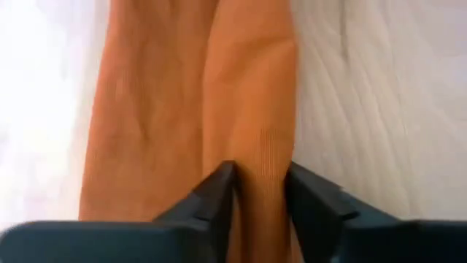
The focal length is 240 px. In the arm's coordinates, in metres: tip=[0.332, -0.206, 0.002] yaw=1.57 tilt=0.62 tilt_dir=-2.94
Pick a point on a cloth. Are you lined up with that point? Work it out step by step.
Cloth: pixel (193, 109)
Where the gripper would land if lowered straight down: (257, 175)
Gap right in the picture ≈ -0.034 m
Gap up in the picture ≈ 0.037 m
Picture right, in the arm's axes = (cos(yaw), sin(yaw)) = (cos(1.57), sin(1.57)) = (0.001, 1.000)
Picture up, in the arm's axes = (-sin(yaw), cos(yaw)) = (-1.000, 0.001)
Move = gap right * picture right + gap up * picture up = -0.034 * (0.001, 1.000) + 0.037 * (-1.000, 0.001) = (-0.037, -0.034) m
New position = tip + move = (0.332, -0.206) + (-0.037, -0.034) = (0.295, -0.240) m
Distance to move = sqrt((-0.037)^2 + (-0.034)^2) = 0.050 m
Lined up (within 0.02 m)? 0.050 >= 0.02, so no
